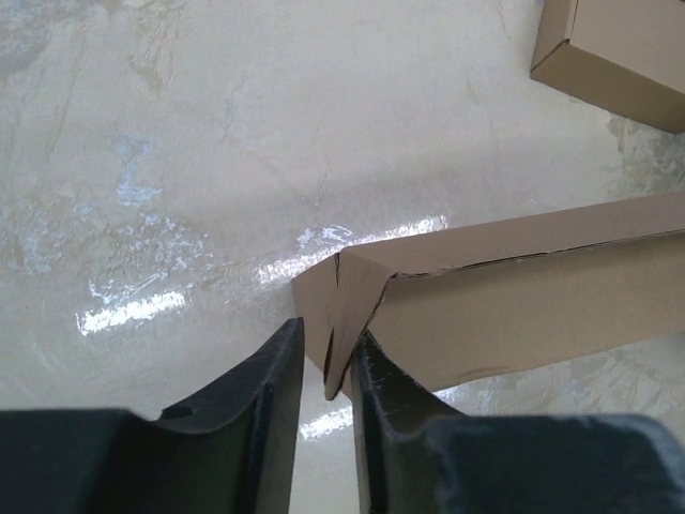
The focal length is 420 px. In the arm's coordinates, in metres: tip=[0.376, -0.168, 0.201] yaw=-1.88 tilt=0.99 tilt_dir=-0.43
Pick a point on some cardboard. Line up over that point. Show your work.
Cardboard: pixel (612, 54)
Spot straight below the gripper: (293, 324)
Error right in the picture ~ 0.273 m
Error up in the picture ~ 0.237 m
Picture right, in the arm's axes = (cos(yaw), sin(yaw)) = (cos(-1.88), sin(-1.88)) = (-0.304, -0.953)
Picture up, in the arm's axes = (-sin(yaw), cos(yaw)) = (0.953, -0.304)
Move = error right * picture right + error up * picture up = 0.273 * (-0.304, -0.953) + 0.237 * (0.953, -0.304) = (0.143, -0.332) m
Goal = tip + move = (0.376, -0.168) + (0.143, -0.332) = (0.519, -0.500) m
Length of the move = sqrt(0.143**2 + (-0.332)**2) = 0.361 m
Lined up before moving (within 0.02 m)? 0.361 >= 0.02, so no
